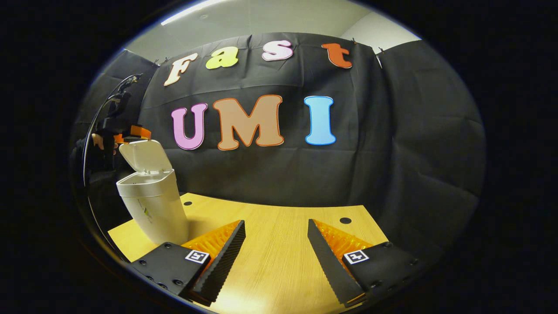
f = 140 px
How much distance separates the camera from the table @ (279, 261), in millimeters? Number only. 345
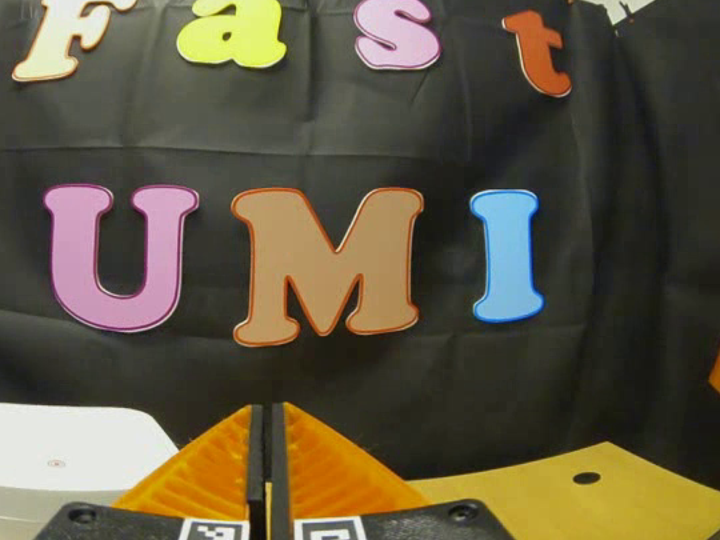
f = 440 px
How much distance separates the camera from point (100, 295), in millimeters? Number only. 642
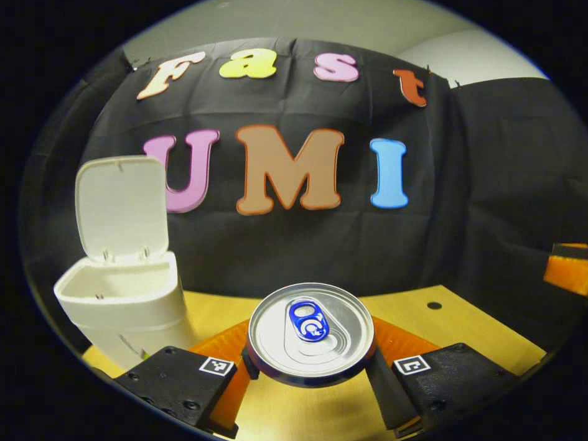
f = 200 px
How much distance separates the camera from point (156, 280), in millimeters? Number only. 291
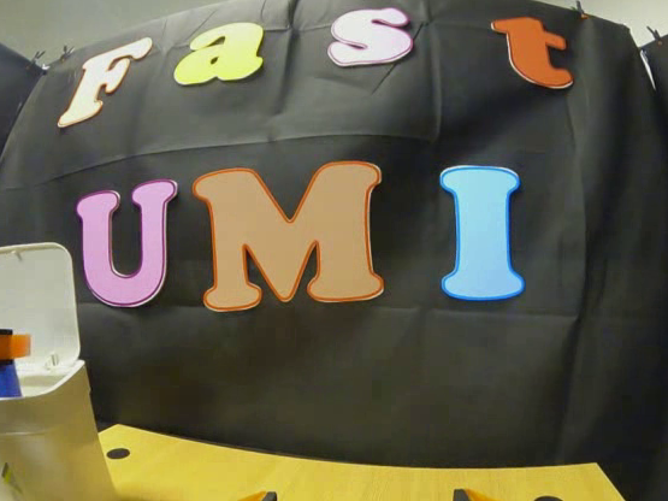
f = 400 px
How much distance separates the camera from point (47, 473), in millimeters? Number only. 275
